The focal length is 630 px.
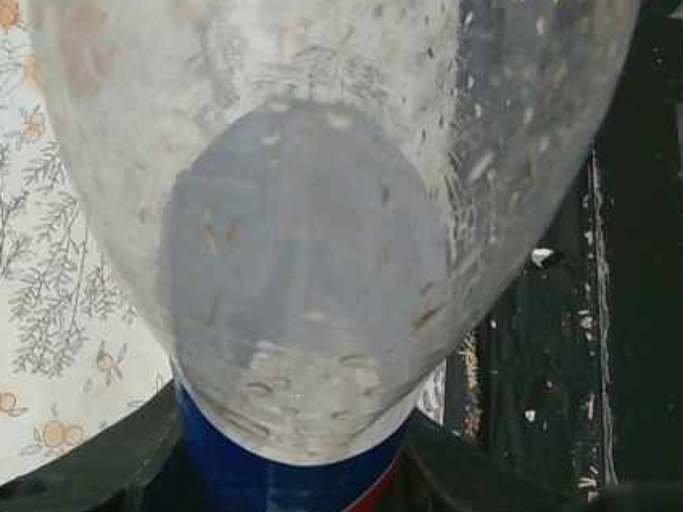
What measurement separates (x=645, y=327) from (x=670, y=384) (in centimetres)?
3.3

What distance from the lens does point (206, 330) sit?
0.064 meters

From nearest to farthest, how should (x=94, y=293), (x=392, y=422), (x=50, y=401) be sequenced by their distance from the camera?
1. (x=392, y=422)
2. (x=50, y=401)
3. (x=94, y=293)

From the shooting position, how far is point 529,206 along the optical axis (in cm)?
6.6

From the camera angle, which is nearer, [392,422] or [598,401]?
[392,422]

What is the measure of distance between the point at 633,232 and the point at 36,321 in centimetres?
34.0

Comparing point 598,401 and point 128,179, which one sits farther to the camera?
point 598,401

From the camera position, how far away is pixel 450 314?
0.217 ft

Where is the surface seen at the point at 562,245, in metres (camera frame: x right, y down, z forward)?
(0.128, -0.006, 0.378)

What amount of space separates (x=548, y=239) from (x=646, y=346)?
0.080m

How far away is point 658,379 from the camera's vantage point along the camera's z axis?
35.4 centimetres

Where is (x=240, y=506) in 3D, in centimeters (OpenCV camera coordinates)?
(-1.5, 3.7, 9.0)

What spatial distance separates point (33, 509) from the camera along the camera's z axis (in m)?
0.060

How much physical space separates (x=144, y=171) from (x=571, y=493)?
0.331 metres

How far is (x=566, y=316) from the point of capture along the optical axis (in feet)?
1.190

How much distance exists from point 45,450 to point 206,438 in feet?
0.853

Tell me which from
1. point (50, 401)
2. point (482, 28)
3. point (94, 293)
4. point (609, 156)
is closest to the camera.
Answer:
point (482, 28)

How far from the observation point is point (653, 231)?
38.6 centimetres

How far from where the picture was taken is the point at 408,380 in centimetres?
7.0

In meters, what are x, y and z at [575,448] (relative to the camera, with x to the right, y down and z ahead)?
(0.124, 0.102, 0.338)

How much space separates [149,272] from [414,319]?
27mm

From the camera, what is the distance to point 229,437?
0.077m
